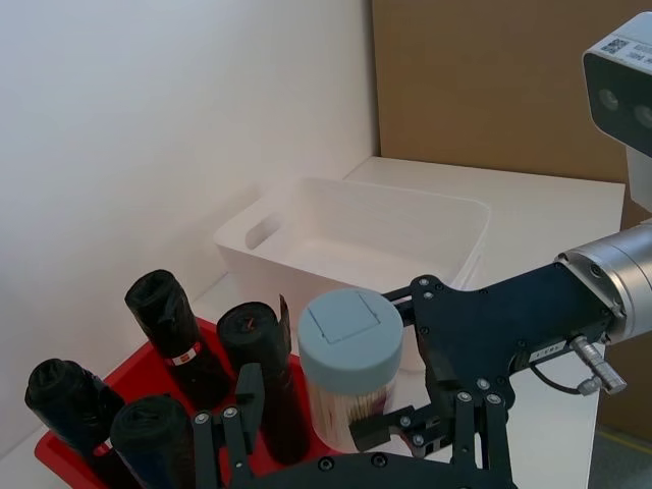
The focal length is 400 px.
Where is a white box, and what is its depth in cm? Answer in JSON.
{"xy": [318, 236], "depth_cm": 63.8}
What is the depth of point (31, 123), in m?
0.371
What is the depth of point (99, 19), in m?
0.404
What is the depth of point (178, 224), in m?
0.531
